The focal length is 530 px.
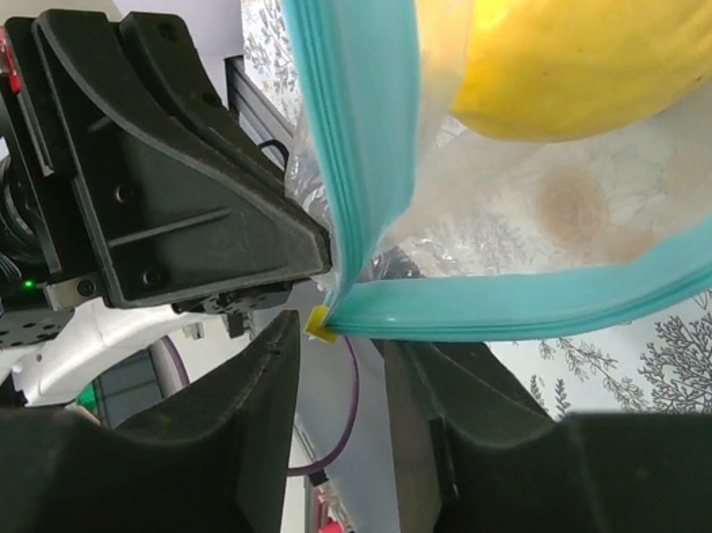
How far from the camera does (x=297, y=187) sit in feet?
0.491

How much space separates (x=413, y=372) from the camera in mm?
97

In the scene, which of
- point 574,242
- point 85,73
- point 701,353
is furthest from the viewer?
point 574,242

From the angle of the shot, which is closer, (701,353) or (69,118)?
(69,118)

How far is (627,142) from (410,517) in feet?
0.584

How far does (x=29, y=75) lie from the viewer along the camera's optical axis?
16.4 centimetres

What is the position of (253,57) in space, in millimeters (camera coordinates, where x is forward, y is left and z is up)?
(570, 111, 228)

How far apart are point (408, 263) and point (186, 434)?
33.1cm

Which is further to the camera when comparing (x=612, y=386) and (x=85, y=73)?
(x=612, y=386)

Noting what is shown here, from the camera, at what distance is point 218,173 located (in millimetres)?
153

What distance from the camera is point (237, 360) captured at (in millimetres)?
102

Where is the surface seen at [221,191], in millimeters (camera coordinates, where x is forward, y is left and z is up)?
(158, 40, 23)

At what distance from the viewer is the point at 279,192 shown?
0.503 feet

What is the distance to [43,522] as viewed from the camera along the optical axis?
31mm

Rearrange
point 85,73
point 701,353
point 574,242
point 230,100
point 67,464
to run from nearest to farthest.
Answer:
point 67,464, point 85,73, point 701,353, point 574,242, point 230,100

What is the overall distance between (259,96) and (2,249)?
394mm

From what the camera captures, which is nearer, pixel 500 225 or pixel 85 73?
pixel 85 73

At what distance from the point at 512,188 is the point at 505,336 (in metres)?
0.173

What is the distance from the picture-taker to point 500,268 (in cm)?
29.8

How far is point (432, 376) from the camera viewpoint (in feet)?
0.310

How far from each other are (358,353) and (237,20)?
0.407 m

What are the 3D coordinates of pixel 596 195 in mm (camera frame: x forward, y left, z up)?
(226, -102, 30)

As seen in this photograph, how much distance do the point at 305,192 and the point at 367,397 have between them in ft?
1.367
